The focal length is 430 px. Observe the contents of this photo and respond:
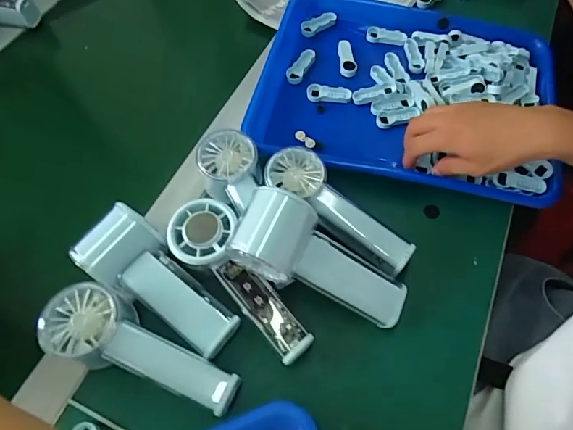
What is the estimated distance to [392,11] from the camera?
0.508 meters

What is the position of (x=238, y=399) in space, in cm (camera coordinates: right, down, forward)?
(-3.6, 14.6, 37.1)

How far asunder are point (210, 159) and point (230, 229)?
75 mm

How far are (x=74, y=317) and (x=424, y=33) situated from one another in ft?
1.548

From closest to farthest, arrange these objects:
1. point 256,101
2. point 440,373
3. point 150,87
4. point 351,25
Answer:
point 440,373 < point 256,101 < point 351,25 < point 150,87

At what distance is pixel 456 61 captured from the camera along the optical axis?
48.7 centimetres

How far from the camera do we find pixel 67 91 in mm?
1040

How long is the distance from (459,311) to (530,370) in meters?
0.076

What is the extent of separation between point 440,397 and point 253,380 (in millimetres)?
159

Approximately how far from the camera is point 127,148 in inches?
46.45

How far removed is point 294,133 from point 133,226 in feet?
0.618

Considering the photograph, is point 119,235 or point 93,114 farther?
point 93,114

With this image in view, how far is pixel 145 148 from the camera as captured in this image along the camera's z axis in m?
1.191

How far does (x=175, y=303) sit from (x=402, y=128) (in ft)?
0.963

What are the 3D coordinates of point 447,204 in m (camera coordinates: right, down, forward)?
(0.169, -0.012, 0.437)

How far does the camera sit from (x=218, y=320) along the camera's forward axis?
14.69 inches

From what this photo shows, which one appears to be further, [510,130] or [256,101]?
[256,101]

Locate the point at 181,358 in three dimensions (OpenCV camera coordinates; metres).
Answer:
(-0.079, 0.109, 0.357)

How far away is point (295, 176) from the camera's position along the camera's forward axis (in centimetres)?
39.4

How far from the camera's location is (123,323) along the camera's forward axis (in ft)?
1.183

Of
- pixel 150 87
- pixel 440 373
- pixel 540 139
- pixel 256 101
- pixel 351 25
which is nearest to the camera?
pixel 540 139

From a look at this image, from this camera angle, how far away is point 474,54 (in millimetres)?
489
